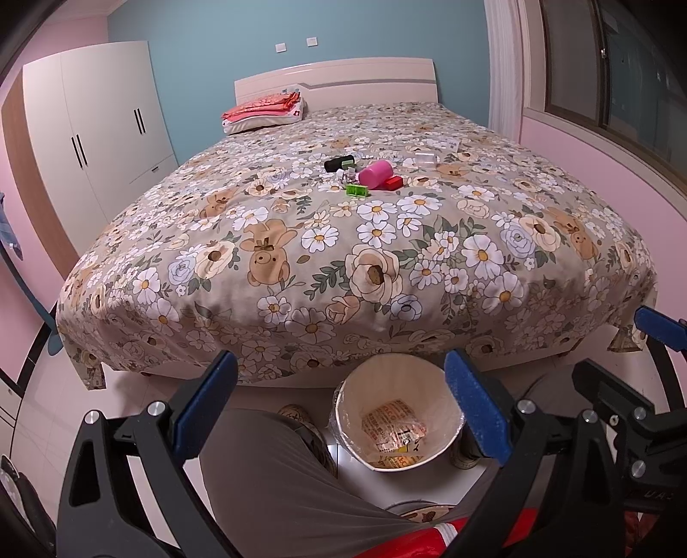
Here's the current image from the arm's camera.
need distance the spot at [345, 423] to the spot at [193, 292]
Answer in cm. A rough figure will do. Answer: 35 cm
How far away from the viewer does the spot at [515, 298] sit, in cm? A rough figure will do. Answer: 36 cm
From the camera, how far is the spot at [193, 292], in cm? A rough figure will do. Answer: 39 cm
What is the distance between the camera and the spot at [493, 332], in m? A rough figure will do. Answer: 0.42 m
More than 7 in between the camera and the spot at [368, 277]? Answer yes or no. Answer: yes
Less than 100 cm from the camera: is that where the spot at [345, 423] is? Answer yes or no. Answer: yes
